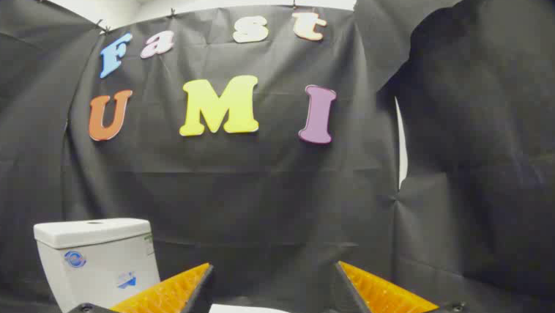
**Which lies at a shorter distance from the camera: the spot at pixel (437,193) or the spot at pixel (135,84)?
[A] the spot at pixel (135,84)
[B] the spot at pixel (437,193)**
B

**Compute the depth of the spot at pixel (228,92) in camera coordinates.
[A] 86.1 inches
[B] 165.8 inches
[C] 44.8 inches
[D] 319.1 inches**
C

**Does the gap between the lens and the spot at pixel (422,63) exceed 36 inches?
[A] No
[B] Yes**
A

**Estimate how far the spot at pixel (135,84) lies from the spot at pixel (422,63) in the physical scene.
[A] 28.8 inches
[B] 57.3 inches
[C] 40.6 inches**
B

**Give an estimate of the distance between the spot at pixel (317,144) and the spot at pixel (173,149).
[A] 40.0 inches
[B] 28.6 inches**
B

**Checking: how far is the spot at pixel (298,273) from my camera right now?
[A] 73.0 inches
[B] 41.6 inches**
B

